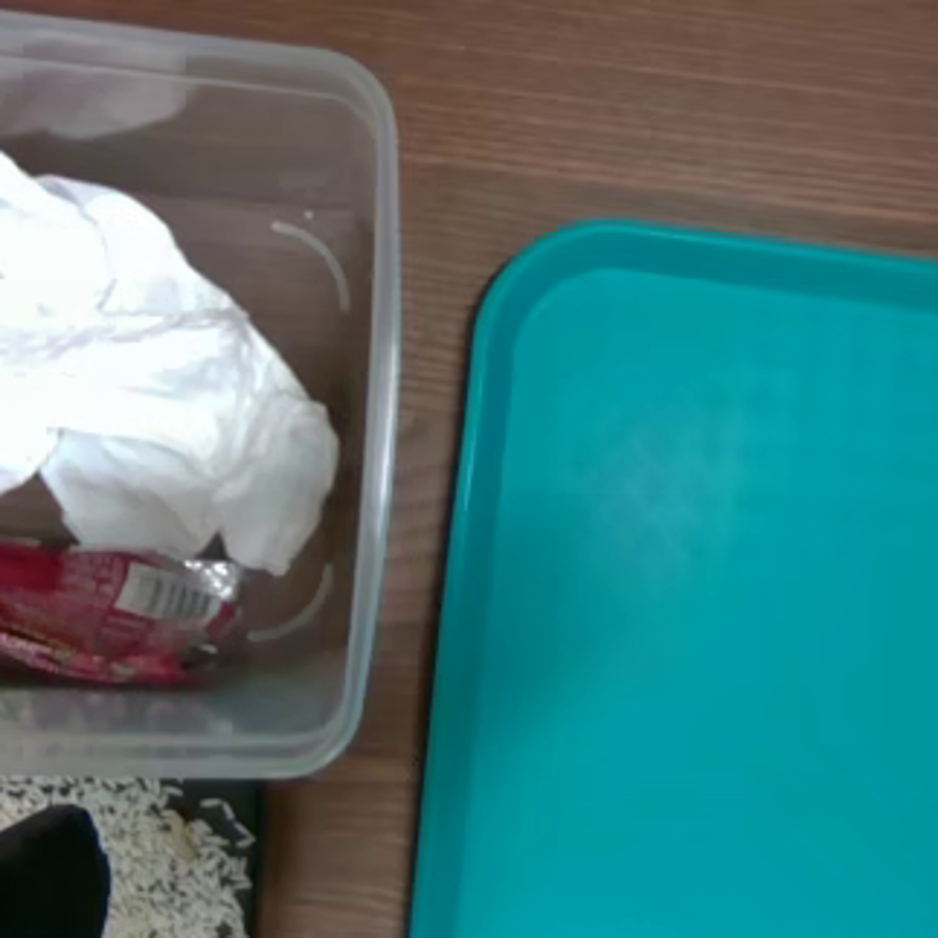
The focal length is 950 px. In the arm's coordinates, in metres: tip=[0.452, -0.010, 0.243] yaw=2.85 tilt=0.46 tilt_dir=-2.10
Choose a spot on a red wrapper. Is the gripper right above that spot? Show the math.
Red wrapper: pixel (97, 614)
Spot straight below the gripper: (474, 614)
Offset right in the picture ≈ -0.124 m
Offset up in the picture ≈ 0.002 m
Picture right, in the arm's axes = (cos(yaw), sin(yaw)) = (cos(2.85), sin(2.85)) = (-0.958, 0.287)
Picture up, in the arm's axes = (-sin(yaw), cos(yaw)) = (-0.287, -0.958)
Move = offset right * picture right + offset up * picture up = -0.124 * (-0.958, 0.287) + 0.002 * (-0.287, -0.958) = (0.118, -0.038) m
Target = tip + move = (0.452, -0.010) + (0.118, -0.038) = (0.570, -0.048) m
Length of the move = sqrt(0.118^2 + (-0.038)^2) = 0.124 m
Lined up (within 0.02 m)? 0.124 >= 0.02, so no
